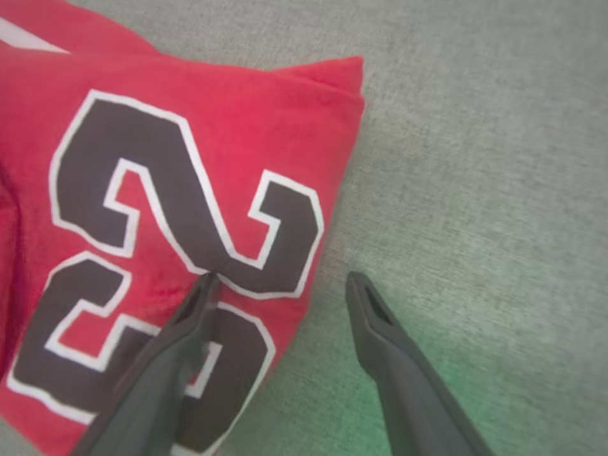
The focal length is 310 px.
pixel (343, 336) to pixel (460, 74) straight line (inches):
4.9
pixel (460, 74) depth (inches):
5.7
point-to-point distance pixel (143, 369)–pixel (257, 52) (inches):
5.8
